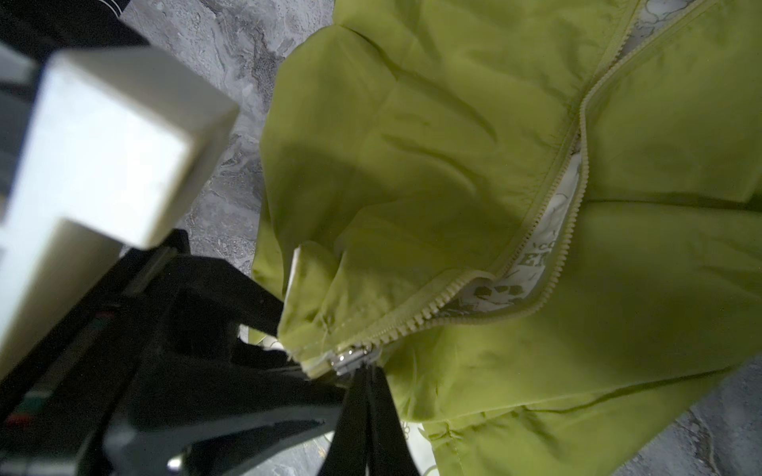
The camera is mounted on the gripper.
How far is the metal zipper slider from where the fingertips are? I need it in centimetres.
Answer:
0.9
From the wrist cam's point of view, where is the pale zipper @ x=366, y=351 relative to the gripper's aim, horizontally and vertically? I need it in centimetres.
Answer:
right 0.1; up 0.7
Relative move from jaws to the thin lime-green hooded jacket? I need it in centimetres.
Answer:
right 11.3; up 0.3; forward 12.3
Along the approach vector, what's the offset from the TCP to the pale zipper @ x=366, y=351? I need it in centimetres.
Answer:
0.7
